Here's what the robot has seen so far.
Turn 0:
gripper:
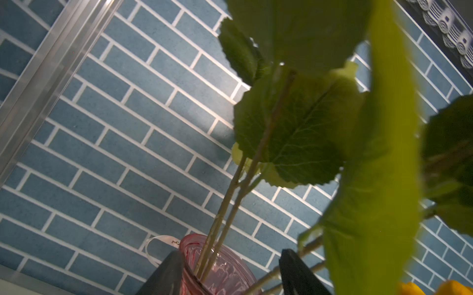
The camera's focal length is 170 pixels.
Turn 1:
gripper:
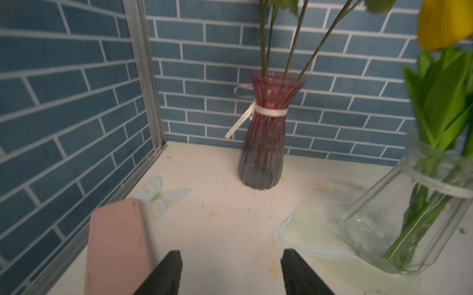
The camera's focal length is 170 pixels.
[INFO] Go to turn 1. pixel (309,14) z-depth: 365 millimetres.
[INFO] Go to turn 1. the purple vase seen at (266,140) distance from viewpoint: 326 millimetres.
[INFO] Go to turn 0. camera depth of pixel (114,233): 300 millimetres.
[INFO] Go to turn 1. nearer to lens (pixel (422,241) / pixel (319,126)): Pixel (422,241).
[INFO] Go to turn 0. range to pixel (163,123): 309 millimetres.
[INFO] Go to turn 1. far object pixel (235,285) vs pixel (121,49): Pixel (121,49).
